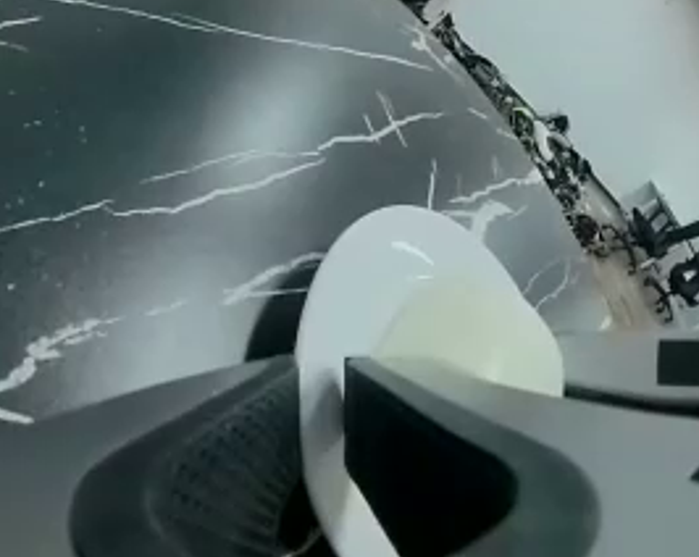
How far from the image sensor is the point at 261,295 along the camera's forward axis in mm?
134

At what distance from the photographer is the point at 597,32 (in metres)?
3.52

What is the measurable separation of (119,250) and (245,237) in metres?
0.04

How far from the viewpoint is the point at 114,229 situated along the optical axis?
0.349 ft

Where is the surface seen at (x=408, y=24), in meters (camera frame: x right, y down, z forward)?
(0.080, -0.314, 0.427)

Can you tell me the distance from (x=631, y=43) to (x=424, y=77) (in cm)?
518.0

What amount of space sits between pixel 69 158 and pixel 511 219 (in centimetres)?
31.3

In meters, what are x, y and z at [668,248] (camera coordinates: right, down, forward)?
(3.504, -0.142, 3.797)

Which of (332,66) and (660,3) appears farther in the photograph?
(660,3)

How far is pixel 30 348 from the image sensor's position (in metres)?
0.08

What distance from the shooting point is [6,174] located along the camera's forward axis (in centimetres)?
8.7

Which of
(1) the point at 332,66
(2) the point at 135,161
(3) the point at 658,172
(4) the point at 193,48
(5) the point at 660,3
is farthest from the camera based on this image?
(3) the point at 658,172

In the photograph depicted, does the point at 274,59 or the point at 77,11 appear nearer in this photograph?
the point at 77,11

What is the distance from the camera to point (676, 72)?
3754 mm

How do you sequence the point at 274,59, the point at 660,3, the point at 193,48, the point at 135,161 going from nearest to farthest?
the point at 135,161
the point at 193,48
the point at 274,59
the point at 660,3

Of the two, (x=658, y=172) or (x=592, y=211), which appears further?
(x=658, y=172)

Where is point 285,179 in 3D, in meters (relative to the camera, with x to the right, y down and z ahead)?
(-0.028, -0.041, 0.164)

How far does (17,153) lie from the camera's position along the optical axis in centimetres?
9.1

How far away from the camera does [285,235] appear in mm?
151

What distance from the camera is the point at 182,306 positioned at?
0.372 ft

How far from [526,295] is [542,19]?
15.368 ft

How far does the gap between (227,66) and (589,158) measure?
601.7 cm

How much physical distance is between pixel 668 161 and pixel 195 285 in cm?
686.7
